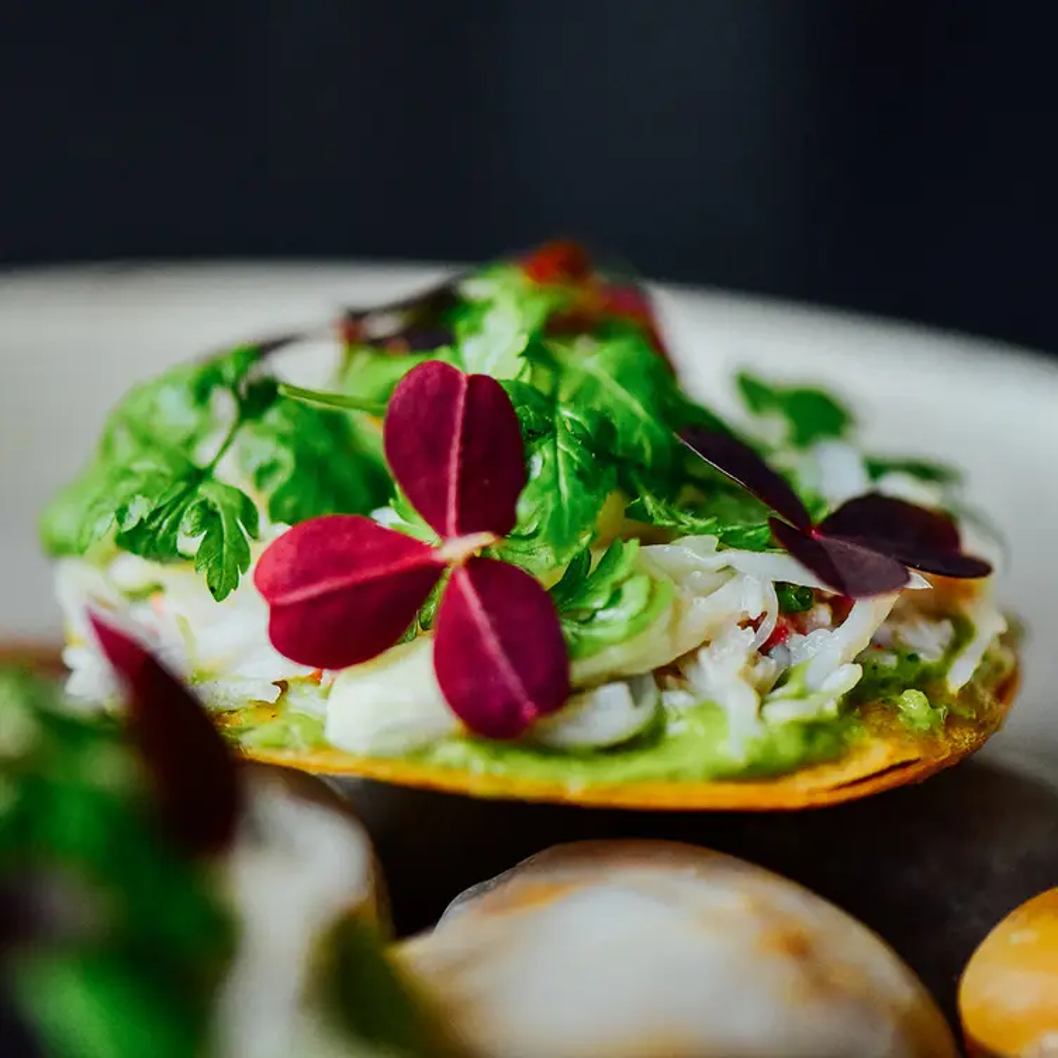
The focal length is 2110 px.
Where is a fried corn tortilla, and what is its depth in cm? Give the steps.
Pixel: (766, 794)
Opposite edges: (248, 754), (1002, 721)
Span in pixels = sqrt((1002 - 248)^2 + (754 - 721)^2) = 755 px
True span ≈ 5.0 cm
Distance = focal length * true span / span in pixels = 2110 * 5.0 / 755 = 14.0 cm
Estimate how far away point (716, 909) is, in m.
0.131
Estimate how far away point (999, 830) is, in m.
0.161
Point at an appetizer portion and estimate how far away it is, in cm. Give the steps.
Pixel: (535, 560)
Opposite edges: (71, 490), (1006, 631)
Span in pixels = sqrt((1006 - 71)^2 + (631 - 490)^2) = 946 px
True span ≈ 6.6 cm
Distance = focal length * true span / span in pixels = 2110 * 6.6 / 946 = 14.7 cm
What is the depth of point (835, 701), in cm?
14.3
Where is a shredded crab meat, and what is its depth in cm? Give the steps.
Pixel: (677, 649)
Opposite edges: (65, 656), (1001, 628)
Span in pixels = sqrt((1001 - 65)^2 + (656 - 628)^2) = 936 px
True span ≈ 6.4 cm
Distance = focal length * true span / span in pixels = 2110 * 6.4 / 936 = 14.4 cm
